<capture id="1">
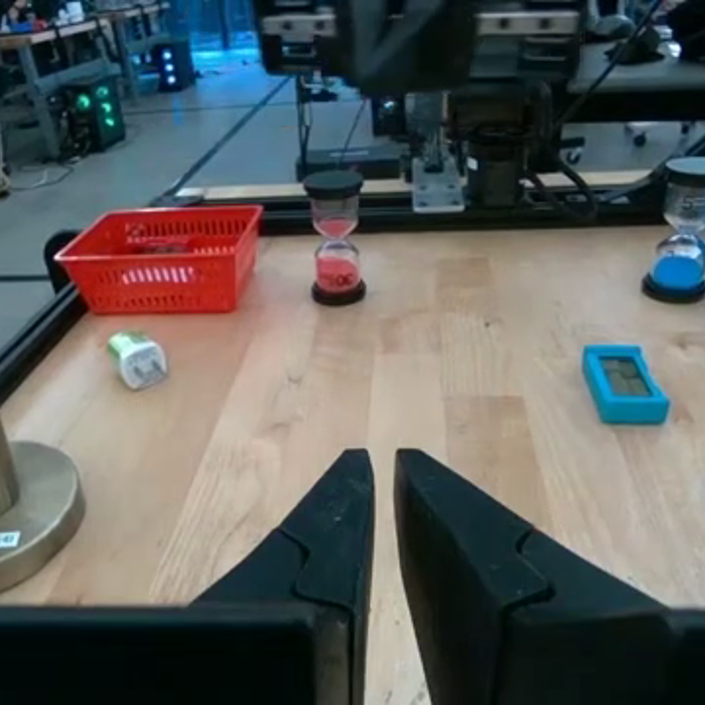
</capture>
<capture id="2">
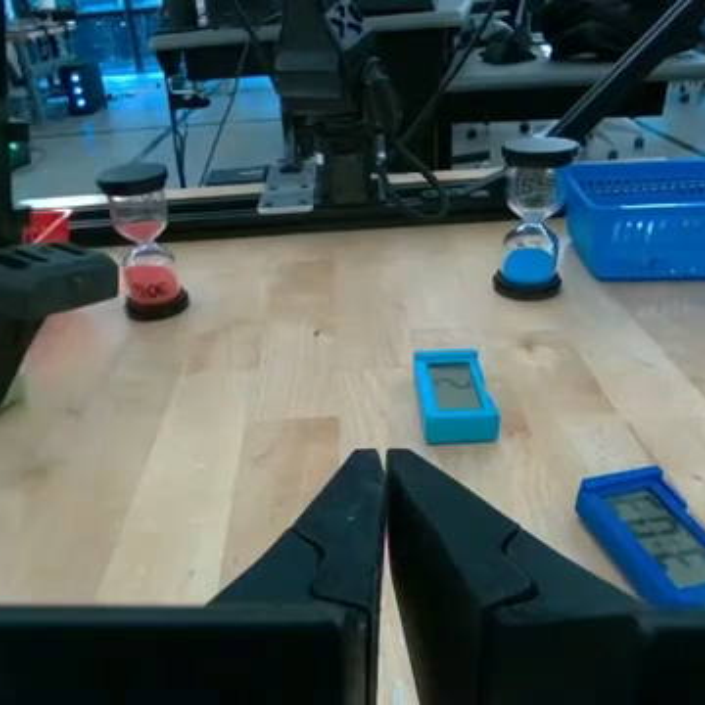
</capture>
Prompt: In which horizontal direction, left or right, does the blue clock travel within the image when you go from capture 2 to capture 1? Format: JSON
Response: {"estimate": "right"}

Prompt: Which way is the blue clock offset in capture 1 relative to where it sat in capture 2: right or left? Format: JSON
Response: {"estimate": "right"}

